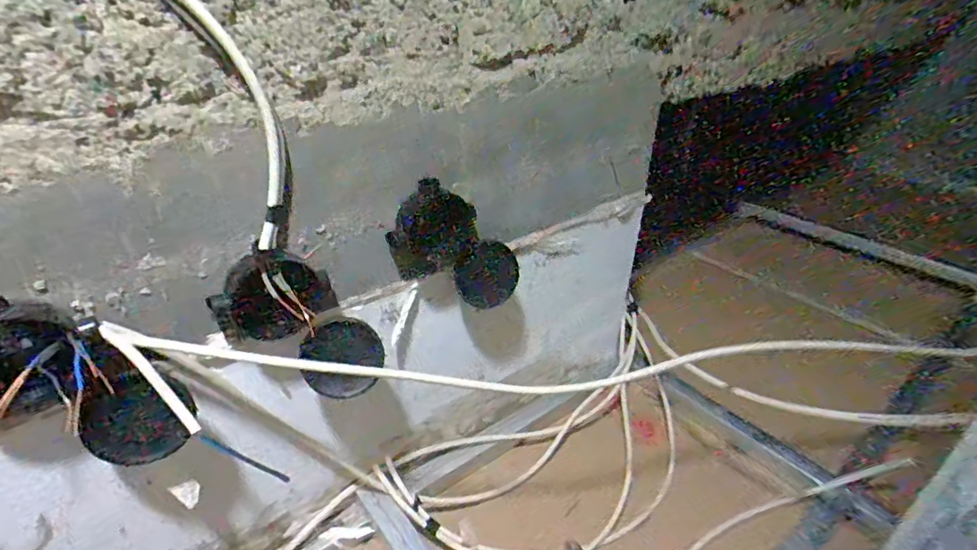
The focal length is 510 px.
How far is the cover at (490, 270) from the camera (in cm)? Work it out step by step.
Endpoints: (486, 239), (486, 309)
Physical size ≈ 8.9 cm
Size in pixels = 309 - 239 = 70 px
Depth = focal length * physical size / size in pixels = 510 * 8.9 / 70 = 64.8 cm
